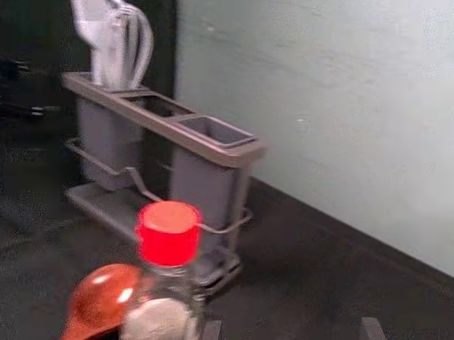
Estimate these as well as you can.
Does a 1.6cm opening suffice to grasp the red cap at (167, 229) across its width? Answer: no
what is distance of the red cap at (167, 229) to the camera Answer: The camera is 160mm from the red cap at (167, 229).
